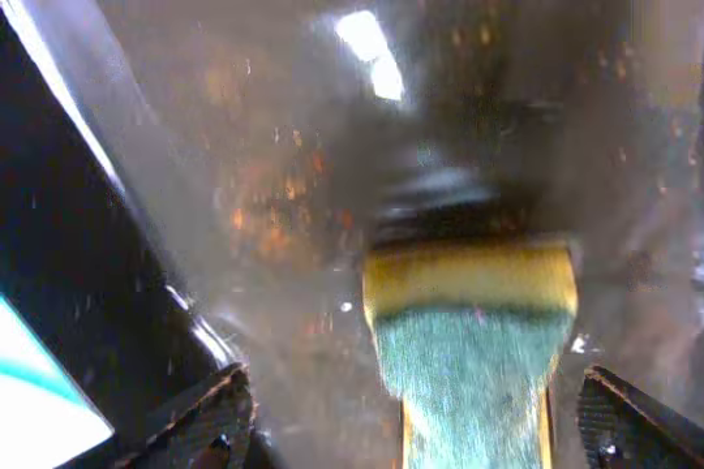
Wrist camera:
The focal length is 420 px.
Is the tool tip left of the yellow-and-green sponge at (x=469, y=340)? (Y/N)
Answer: Y
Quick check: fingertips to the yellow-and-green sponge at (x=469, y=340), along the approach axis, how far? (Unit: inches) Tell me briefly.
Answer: 0.5 in ahead.
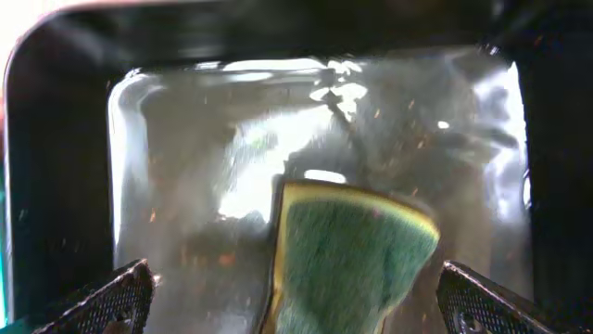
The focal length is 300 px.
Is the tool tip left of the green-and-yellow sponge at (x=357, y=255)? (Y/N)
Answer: Y
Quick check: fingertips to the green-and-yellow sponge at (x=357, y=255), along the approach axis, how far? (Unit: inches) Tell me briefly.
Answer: 0.6 in ahead.
